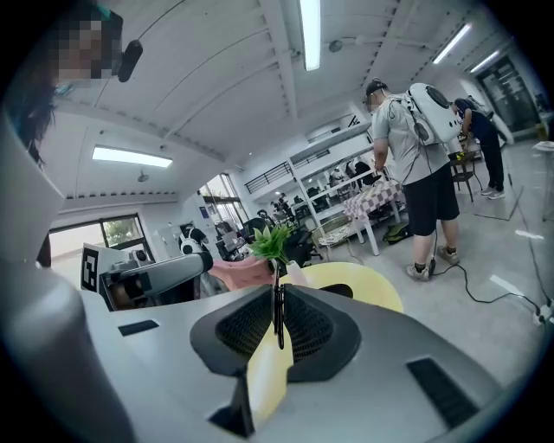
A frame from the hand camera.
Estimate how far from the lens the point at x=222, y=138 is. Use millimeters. 2283 millimeters
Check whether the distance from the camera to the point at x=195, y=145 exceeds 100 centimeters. Yes
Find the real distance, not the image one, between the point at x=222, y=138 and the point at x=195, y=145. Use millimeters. 564 millimeters
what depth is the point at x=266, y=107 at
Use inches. 78.0 inches
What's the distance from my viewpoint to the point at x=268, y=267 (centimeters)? 159.4 centimeters
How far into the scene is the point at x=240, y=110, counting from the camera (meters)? 1.795 meters
